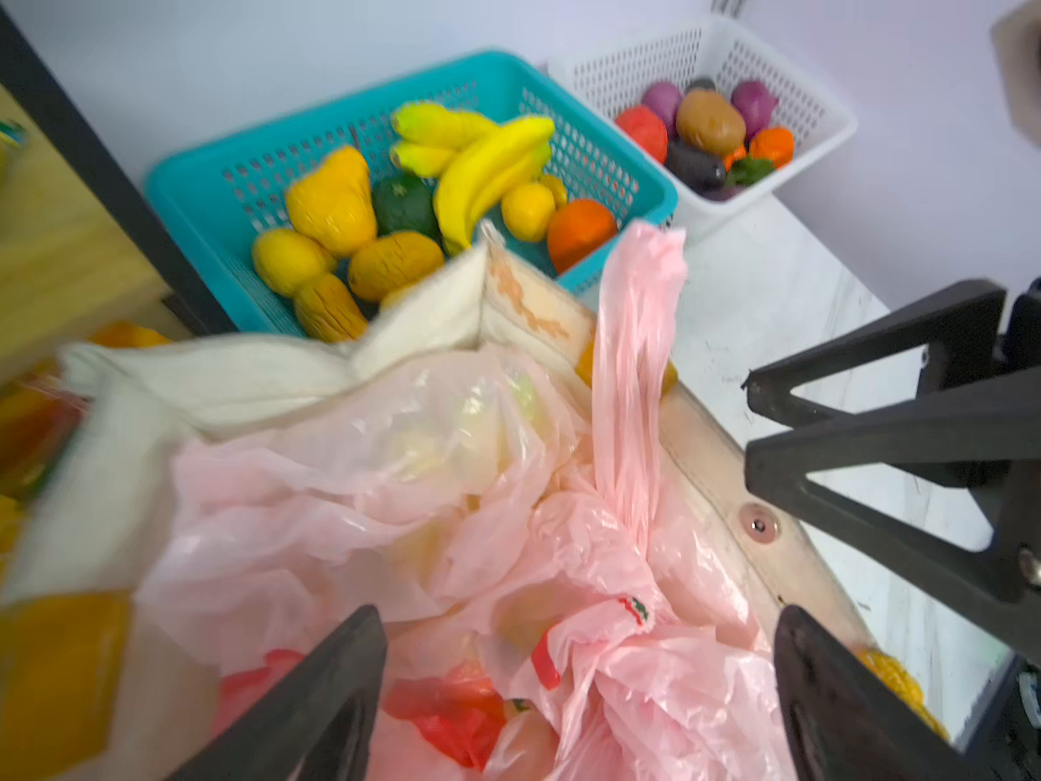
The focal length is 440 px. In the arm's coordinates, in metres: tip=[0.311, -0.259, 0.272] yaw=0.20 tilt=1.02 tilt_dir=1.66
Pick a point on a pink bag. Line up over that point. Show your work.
Pink bag: pixel (444, 515)
Spot straight below the gripper: (544, 651)
Offset right in the image ~ -0.039 m
Offset up in the image ~ 0.041 m
Image right, in the arm's axes = (cos(yaw), sin(yaw)) = (cos(0.20), sin(0.20)) = (0.980, 0.199)
Image up, in the arm's axes = (-sin(yaw), cos(yaw)) = (-0.199, 0.980)
Move = offset right * image right + offset up * image up = -0.039 * (0.980, 0.199) + 0.041 * (-0.199, 0.980) = (-0.046, 0.032) m
Target = tip + move = (0.311, -0.259) + (-0.046, 0.032) = (0.265, -0.227) m
Length of the move = sqrt((-0.046)**2 + 0.032**2) = 0.056 m
Lined up before moving (within 0.02 m)? 0.056 >= 0.02, so no
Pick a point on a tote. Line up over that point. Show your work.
Tote: pixel (274, 380)
Spot straight below the gripper: (544, 651)
Offset right in the image ~ -0.096 m
Offset up in the image ~ 0.073 m
Image right, in the arm's axes = (cos(yaw), sin(yaw)) = (cos(0.20), sin(0.20)) = (0.980, 0.199)
Image up, in the arm's axes = (-sin(yaw), cos(yaw)) = (-0.199, 0.980)
Move = offset right * image right + offset up * image up = -0.096 * (0.980, 0.199) + 0.073 * (-0.199, 0.980) = (-0.109, 0.052) m
Target = tip + move = (0.311, -0.259) + (-0.109, 0.052) = (0.202, -0.207) m
Length of the move = sqrt((-0.109)**2 + 0.052**2) = 0.121 m
Lined up before moving (within 0.02 m)? 0.121 >= 0.02, so no
